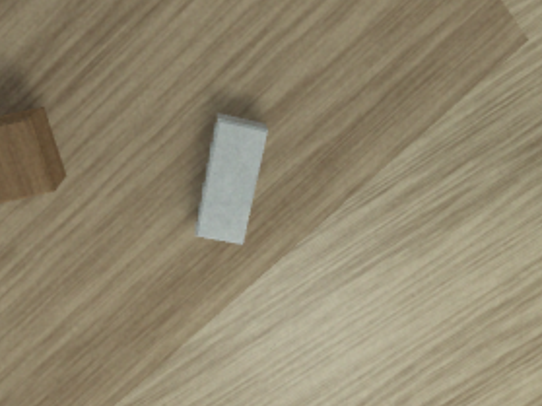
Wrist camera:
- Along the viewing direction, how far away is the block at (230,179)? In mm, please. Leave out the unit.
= 396
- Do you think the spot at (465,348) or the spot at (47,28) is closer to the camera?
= spot at (47,28)
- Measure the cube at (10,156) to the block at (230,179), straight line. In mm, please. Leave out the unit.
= 109
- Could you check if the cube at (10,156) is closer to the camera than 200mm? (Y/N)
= N.
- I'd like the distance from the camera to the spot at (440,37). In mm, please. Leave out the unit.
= 407
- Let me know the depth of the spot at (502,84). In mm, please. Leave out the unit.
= 418
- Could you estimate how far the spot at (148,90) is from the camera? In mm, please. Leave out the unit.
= 401
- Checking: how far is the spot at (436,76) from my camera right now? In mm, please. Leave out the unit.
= 413
